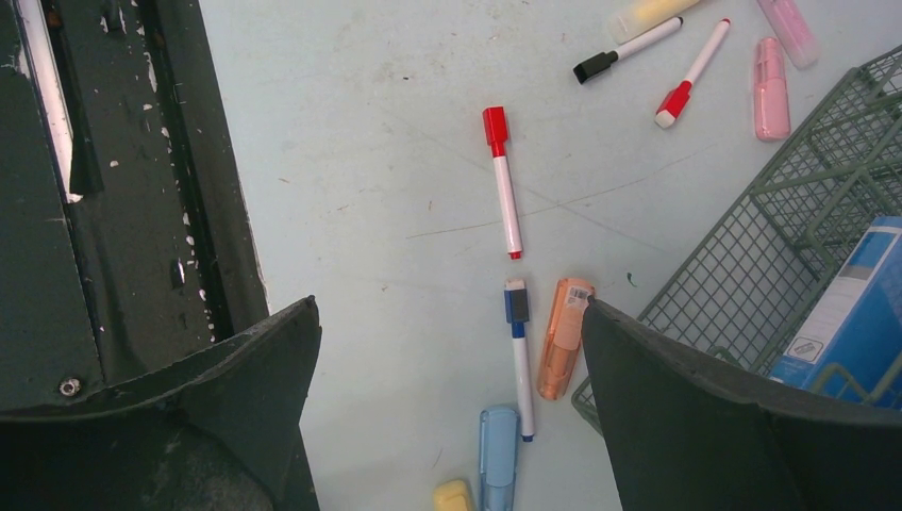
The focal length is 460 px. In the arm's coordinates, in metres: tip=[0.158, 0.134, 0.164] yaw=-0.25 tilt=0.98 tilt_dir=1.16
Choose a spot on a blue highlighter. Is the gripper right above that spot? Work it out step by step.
Blue highlighter: pixel (499, 419)
Where the gripper would land: (396, 298)
Offset right in the image ≈ 0.068 m
Offset up in the image ≈ -0.081 m
Image right, in the arm's axes = (cos(yaw), sin(yaw)) = (cos(-0.25), sin(-0.25)) = (0.969, -0.247)
Image up, in the arm's axes = (-sin(yaw), cos(yaw)) = (0.247, 0.969)
Move = offset right · image right + offset up · image up = 0.068 · (0.969, -0.247) + (-0.081) · (0.247, 0.969) = (0.046, -0.095) m
Target = tip + move = (0.158, 0.134) + (0.046, -0.095) = (0.204, 0.039) m
Length of the move = √(0.046² + (-0.095)²) = 0.106 m
Lined up (within 0.02 m)? 0.106 ≥ 0.02, so no
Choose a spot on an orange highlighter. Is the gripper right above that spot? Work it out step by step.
Orange highlighter: pixel (574, 290)
Where the gripper would land: (396, 298)
Offset right in the image ≈ 0.122 m
Offset up in the image ≈ 0.005 m
Image right, in the arm's axes = (cos(yaw), sin(yaw)) = (cos(-0.25), sin(-0.25)) = (0.969, -0.247)
Image up, in the arm's axes = (-sin(yaw), cos(yaw)) = (0.247, 0.969)
Move = offset right · image right + offset up · image up = 0.122 · (0.969, -0.247) + 0.005 · (0.247, 0.969) = (0.119, -0.025) m
Target = tip + move = (0.158, 0.134) + (0.119, -0.025) = (0.277, 0.109) m
Length of the move = √(0.119² + (-0.025)²) = 0.122 m
Lined up (within 0.02 m)? 0.122 ≥ 0.02, so no
